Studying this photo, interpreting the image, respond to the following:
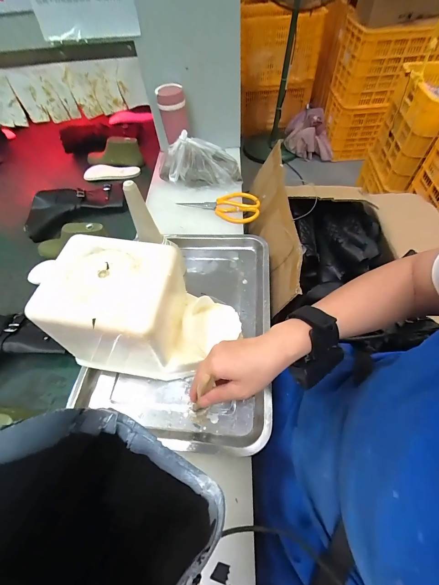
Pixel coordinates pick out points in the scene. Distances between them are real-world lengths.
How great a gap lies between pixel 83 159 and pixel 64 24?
1.175 feet

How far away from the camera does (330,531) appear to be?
29.8 centimetres

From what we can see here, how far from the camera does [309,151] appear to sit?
2183mm

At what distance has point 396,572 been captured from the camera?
0.490 ft

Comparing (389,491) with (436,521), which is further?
(389,491)

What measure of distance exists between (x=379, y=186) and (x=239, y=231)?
3.598ft

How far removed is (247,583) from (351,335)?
0.299 meters

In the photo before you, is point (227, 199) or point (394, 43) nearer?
point (227, 199)

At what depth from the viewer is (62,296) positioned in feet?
0.957

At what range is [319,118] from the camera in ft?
7.471

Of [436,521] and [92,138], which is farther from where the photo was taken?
[92,138]

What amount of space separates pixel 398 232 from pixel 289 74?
75.35 inches

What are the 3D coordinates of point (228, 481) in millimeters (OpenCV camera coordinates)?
(12, 247, 344)

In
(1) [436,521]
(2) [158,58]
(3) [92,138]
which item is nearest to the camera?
(1) [436,521]

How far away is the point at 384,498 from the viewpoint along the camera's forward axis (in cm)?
17.7

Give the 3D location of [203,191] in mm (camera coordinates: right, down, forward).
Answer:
(-40, -257, 673)

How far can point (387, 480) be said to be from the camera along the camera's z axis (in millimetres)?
179

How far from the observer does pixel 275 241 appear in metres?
0.546

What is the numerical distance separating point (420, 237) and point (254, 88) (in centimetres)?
210.0

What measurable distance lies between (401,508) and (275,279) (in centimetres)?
39.6

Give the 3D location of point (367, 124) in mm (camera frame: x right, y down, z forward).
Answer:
(1137, -1291, 2024)

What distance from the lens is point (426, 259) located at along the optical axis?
30.1 cm

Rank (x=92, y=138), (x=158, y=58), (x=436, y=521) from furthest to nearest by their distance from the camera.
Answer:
(x=92, y=138) → (x=158, y=58) → (x=436, y=521)
